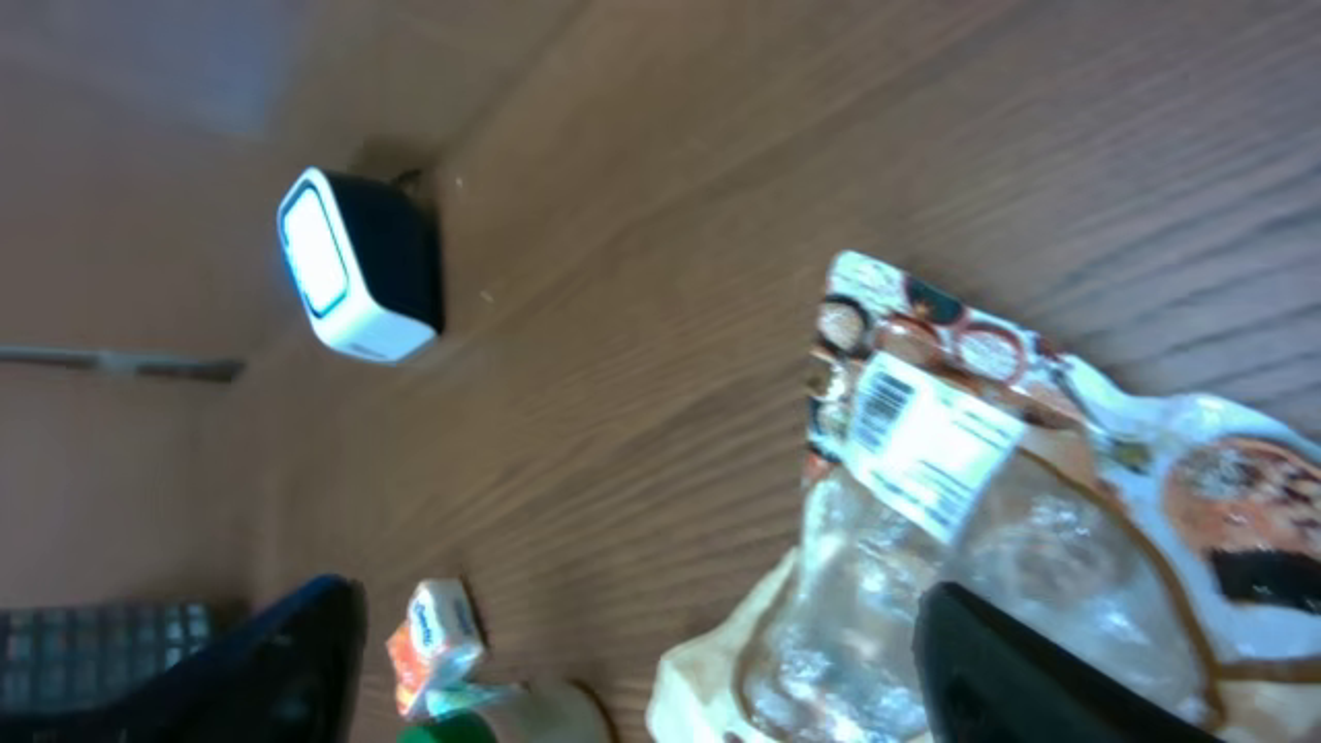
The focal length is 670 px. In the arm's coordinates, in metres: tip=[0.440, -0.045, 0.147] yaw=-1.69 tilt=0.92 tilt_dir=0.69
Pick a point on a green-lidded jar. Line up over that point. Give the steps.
Green-lidded jar: at (548, 713)
Spot straight below the gripper: (966, 546)
Gap right in the picture ~ -0.194 m
Gap up in the picture ~ -0.091 m
Picture right, in the arm's axes = (cos(yaw), sin(yaw)) = (cos(-1.69), sin(-1.69)) = (-0.119, -0.993)
Picture up, in the arm's axes = (-sin(yaw), cos(yaw)) = (0.993, -0.119)
Move = gap right * picture right + gap up * picture up = -0.194 * (-0.119, -0.993) + (-0.091) * (0.993, -0.119) = (-0.067, 0.203) m
Goal = tip + move = (0.440, -0.045) + (-0.067, 0.203) = (0.373, 0.158) m
Length of the move = sqrt((-0.067)**2 + 0.203**2) = 0.214 m
Lined up already (within 0.02 m)? 0.214 >= 0.02, so no
